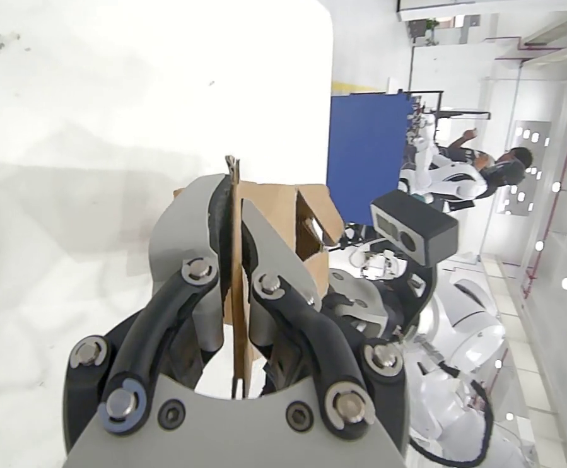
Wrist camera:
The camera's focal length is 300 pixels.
- is the spot at pixel (x=514, y=118) closer than 10 metres to the camera
Format: JSON
- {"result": true}
- checking depth order, the spot at pixel (x=129, y=293) or the spot at pixel (x=515, y=105) nearer the camera? Format: JSON
- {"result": "spot at pixel (x=129, y=293)"}
- how much farther is the spot at pixel (x=415, y=7) compared to the spot at pixel (x=398, y=139)
Give it in m. No need to be exact. Format: JSON
- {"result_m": 3.8}
